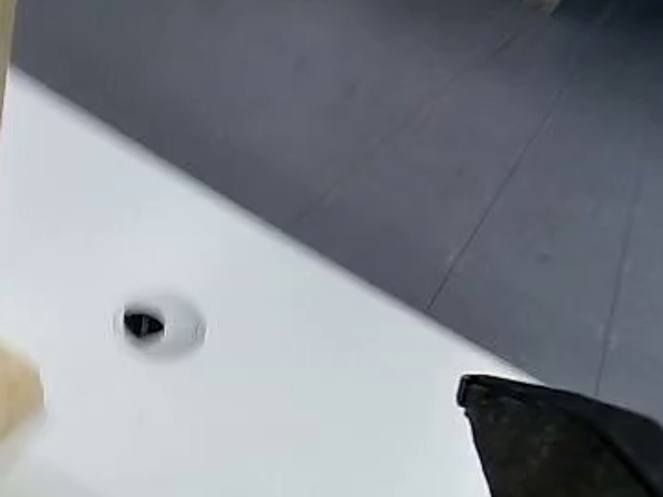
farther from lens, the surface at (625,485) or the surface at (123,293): The surface at (123,293)
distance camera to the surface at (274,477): 10.9 inches
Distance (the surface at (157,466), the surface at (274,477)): 2.5 inches
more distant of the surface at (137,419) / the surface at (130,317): The surface at (130,317)
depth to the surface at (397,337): 15.5 inches
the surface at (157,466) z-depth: 10.2 inches
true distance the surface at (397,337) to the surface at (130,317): 7.2 inches
